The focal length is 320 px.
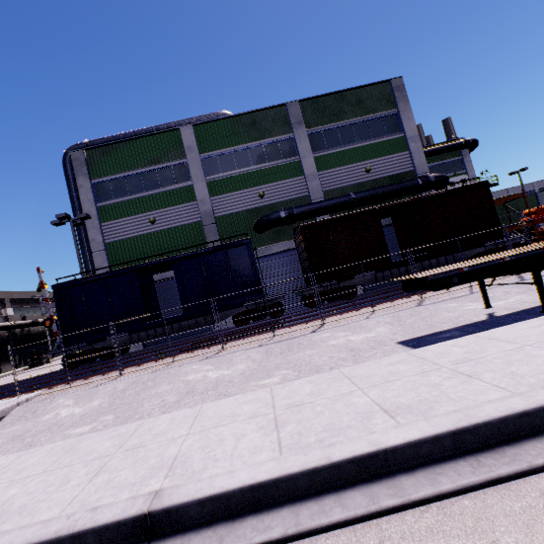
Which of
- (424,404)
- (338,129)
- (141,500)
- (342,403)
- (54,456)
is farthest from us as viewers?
(338,129)

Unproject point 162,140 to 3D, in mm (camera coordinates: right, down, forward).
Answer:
(-8050, -9616, 22962)

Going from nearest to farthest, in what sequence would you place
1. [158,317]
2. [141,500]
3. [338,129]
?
[141,500] → [158,317] → [338,129]

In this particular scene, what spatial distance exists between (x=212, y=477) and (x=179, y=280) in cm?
1492

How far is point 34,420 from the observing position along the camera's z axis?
9766 millimetres

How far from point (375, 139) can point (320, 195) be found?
605 cm

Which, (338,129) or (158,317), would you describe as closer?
(158,317)

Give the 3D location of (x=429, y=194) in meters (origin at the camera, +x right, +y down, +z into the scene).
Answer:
(8.88, -4.42, 18.19)

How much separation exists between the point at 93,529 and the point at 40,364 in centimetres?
4713

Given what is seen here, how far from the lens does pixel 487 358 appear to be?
4500 mm

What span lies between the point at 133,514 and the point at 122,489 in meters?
0.63

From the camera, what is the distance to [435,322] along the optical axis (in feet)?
32.0

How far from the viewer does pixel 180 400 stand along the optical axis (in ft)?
26.1

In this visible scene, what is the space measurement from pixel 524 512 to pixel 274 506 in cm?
183

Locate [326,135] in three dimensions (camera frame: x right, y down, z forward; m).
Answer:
(3.98, -10.15, 23.76)

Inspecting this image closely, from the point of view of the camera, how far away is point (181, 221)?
22571 millimetres

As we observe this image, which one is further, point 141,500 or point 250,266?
point 250,266

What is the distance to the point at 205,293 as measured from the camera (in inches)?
676

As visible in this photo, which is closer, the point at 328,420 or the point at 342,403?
the point at 328,420

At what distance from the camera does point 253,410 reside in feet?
15.3

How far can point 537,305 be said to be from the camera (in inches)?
350

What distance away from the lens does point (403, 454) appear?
2.88m

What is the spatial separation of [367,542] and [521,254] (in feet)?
24.9
